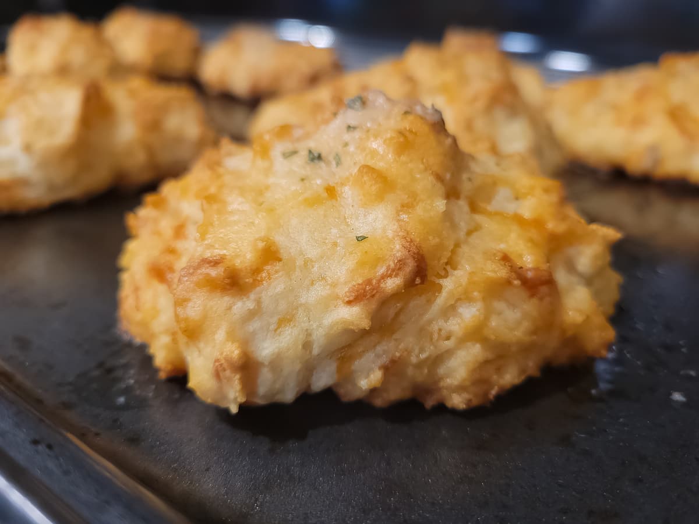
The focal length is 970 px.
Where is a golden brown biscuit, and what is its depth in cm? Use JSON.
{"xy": [364, 266], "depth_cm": 13.5}
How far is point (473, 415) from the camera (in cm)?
14.5
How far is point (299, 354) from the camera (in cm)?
13.5
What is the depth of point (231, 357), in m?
0.133
